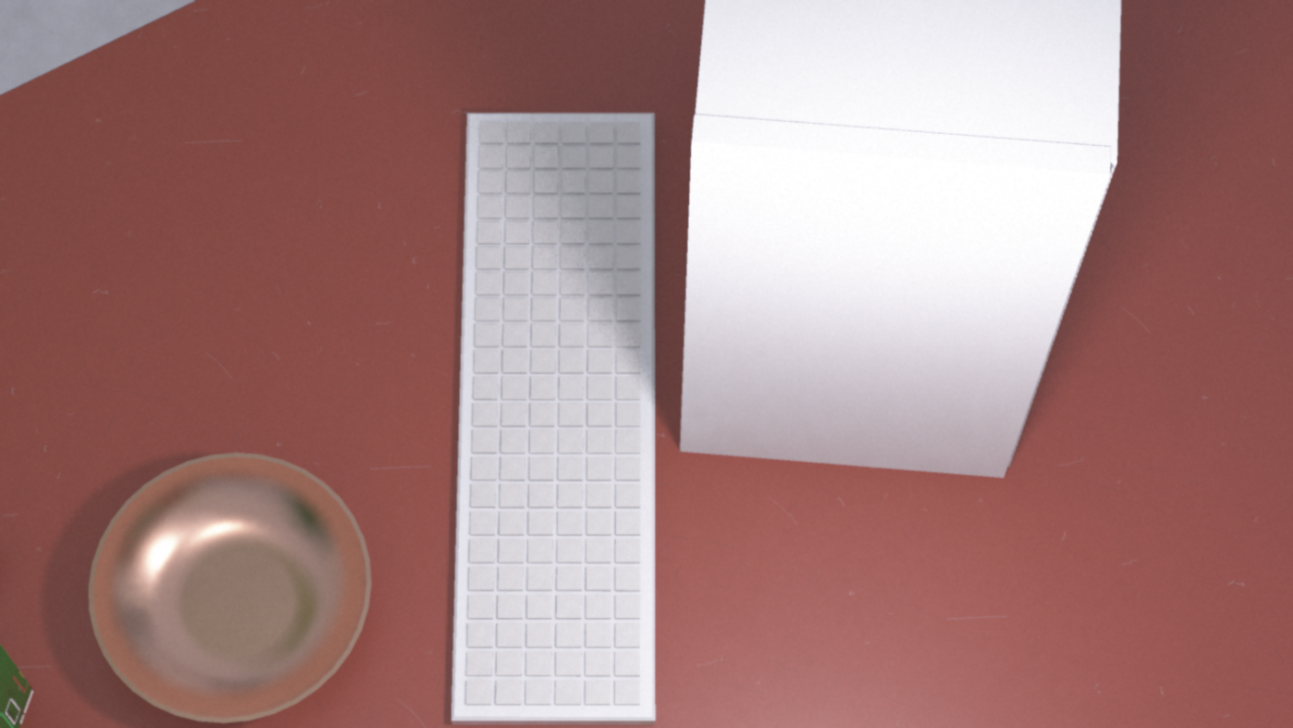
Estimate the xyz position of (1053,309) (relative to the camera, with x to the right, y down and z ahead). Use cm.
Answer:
(23.3, -3.1, 163.2)

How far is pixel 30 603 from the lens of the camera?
1858mm

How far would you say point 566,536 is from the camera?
1862 millimetres

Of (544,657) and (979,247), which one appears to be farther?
(544,657)

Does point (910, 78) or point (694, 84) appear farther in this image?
point (694, 84)

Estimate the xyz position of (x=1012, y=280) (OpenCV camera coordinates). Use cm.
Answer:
(20.6, -4.7, 159.9)

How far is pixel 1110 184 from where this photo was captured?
77.73 inches

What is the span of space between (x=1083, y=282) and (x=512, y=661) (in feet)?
1.551

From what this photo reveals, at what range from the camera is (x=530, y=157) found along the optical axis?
6.448 ft

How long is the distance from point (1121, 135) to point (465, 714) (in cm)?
61.4

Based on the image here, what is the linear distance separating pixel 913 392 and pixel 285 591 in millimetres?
432

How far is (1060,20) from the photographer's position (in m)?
1.501

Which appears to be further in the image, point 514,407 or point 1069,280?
point 514,407

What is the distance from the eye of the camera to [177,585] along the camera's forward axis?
6.098 ft

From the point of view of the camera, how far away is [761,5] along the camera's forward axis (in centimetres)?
150.4

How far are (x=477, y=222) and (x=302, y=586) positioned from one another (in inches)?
11.02

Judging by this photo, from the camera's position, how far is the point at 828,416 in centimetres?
181.6
